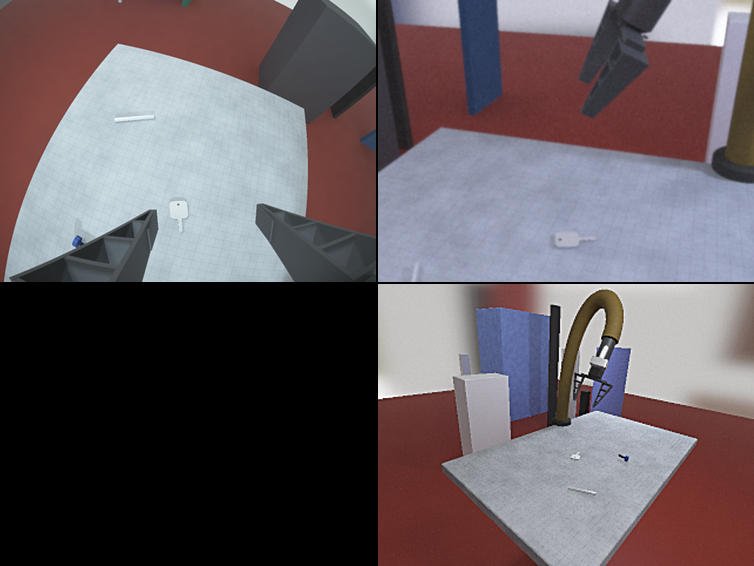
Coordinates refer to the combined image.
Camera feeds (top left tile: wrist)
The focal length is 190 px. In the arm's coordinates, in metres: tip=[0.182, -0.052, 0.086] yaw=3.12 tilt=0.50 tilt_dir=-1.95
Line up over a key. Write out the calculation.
Key: at (178, 212)
Where the gripper would land: (175, 220)
Gap right in the picture: about 0.006 m
Gap up in the picture: about 0.013 m
Picture right, in the arm's axes = (cos(yaw), sin(yaw)) = (cos(3.12), sin(3.12)) = (-1.000, 0.022)
Picture up, in the arm's axes = (-sin(yaw), cos(yaw)) = (-0.022, -1.000)
Move = gap right * picture right + gap up * picture up = 0.006 * (-1.000, 0.022) + 0.013 * (-0.022, -1.000) = (-0.006, -0.013) m
Goal = tip + move = (0.182, -0.052) + (-0.006, -0.013) = (0.176, -0.065) m
Distance to move = sqrt((-0.006)^2 + (-0.013)^2) = 0.014 m
Lined up already (within 0.02 m)? 0.014 < 0.02, so yes
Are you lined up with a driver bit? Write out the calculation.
Driver bit: at (134, 118)
Where the gripper would land: (175, 220)
Gap right in the picture: about -0.073 m
Gap up in the picture: about 0.170 m
Picture right, in the arm's axes = (cos(yaw), sin(yaw)) = (cos(3.12), sin(3.12)) = (-1.000, 0.022)
Picture up, in the arm's axes = (-sin(yaw), cos(yaw)) = (-0.022, -1.000)
Move = gap right * picture right + gap up * picture up = -0.073 * (-1.000, 0.022) + 0.170 * (-0.022, -1.000) = (0.069, -0.172) m
Goal = tip + move = (0.182, -0.052) + (0.069, -0.172) = (0.251, -0.224) m
Distance to move = sqrt(0.069^2 + (-0.172)^2) = 0.185 m
Lined up (within 0.02 m)? 0.185 >= 0.02, so no
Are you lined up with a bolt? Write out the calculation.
Bolt: at (77, 241)
Where the gripper would land: (175, 220)
Gap right in the picture: about -0.145 m
Gap up in the picture: about -0.042 m
Picture right, in the arm's axes = (cos(yaw), sin(yaw)) = (cos(3.12), sin(3.12)) = (-1.000, 0.022)
Picture up, in the arm's axes = (-sin(yaw), cos(yaw)) = (-0.022, -1.000)
Move = gap right * picture right + gap up * picture up = -0.145 * (-1.000, 0.022) + (-0.042) * (-0.022, -1.000) = (0.146, 0.039) m
Goal = tip + move = (0.182, -0.052) + (0.146, 0.039) = (0.328, -0.013) m
Distance to move = sqrt(0.146^2 + 0.039^2) = 0.151 m
Lined up (within 0.02 m)? 0.151 >= 0.02, so no
